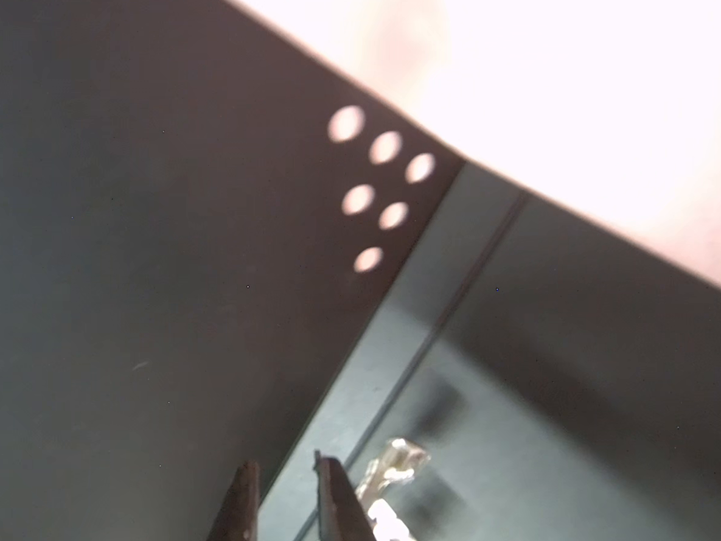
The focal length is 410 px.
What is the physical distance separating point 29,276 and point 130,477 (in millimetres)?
75

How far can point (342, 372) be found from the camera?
0.149m

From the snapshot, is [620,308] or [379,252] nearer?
[620,308]

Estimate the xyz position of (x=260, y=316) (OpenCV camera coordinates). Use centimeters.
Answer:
(-3.3, 1.4, 12.8)

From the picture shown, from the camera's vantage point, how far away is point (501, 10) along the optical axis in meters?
0.127

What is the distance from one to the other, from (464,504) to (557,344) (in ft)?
0.169

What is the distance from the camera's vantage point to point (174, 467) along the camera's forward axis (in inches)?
5.34

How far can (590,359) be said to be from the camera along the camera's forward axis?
0.117 m

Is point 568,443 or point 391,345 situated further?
point 391,345

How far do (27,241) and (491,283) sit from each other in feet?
0.405

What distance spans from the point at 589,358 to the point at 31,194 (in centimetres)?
14.1

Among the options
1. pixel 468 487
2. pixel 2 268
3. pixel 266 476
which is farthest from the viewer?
pixel 266 476

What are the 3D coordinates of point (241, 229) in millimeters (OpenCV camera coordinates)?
(-34, -11, 110)

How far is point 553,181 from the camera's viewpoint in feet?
0.397

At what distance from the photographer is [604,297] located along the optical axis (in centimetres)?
11.6

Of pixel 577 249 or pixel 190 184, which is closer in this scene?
pixel 190 184

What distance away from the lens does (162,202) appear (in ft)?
0.317

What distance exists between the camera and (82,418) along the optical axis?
11.1cm

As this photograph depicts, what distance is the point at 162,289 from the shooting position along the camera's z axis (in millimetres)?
108

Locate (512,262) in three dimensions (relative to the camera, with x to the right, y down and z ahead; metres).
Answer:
(0.041, -0.002, 0.124)

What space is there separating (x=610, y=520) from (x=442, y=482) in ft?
0.132

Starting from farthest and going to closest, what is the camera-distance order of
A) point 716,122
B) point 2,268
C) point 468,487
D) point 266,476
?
point 266,476 > point 468,487 > point 716,122 > point 2,268

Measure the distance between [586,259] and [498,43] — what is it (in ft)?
0.206
